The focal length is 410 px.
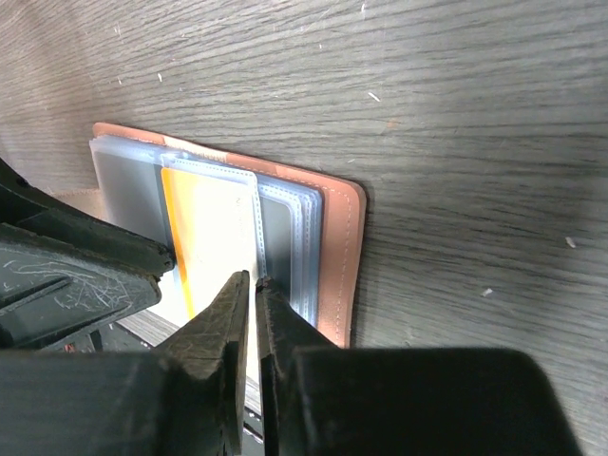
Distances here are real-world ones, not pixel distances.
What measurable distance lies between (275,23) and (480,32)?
5.8 centimetres

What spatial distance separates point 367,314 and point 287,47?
0.292 feet

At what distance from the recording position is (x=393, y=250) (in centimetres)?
12.5

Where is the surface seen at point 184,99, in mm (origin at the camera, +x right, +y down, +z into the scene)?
(-48, -52, 161)

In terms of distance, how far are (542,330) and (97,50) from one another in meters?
0.210

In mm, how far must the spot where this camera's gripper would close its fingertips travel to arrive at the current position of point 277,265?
12

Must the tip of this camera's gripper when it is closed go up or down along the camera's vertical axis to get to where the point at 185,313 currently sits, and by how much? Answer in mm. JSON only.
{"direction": "down", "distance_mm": 25}

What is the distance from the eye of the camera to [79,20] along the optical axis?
0.623 ft

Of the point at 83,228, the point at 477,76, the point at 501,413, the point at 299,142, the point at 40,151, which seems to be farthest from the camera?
the point at 40,151

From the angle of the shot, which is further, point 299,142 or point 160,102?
point 160,102

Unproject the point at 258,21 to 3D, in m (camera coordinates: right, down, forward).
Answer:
(-0.014, -0.063, 0.125)

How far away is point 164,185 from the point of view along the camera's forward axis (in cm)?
17.8

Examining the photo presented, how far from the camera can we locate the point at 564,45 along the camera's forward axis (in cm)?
8.4

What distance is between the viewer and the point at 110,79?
19.1cm

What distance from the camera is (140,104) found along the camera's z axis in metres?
0.182

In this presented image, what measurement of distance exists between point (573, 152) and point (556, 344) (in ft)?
0.154

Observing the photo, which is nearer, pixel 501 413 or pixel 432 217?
pixel 501 413

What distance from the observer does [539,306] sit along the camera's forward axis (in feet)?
0.343

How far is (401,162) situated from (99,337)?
0.343m

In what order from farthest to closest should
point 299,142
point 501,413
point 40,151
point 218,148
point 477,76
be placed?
point 40,151 → point 218,148 → point 299,142 → point 477,76 → point 501,413

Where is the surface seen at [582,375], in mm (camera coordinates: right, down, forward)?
(66, 35, 104)

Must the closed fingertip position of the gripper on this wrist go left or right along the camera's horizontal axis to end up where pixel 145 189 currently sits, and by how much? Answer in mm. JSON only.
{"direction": "left", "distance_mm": 56}

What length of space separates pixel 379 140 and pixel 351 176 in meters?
0.015

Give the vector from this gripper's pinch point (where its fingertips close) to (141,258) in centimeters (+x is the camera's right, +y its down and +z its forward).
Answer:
(-5.7, -0.5, 3.7)

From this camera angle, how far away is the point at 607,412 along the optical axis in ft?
0.340

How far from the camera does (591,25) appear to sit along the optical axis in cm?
8.1
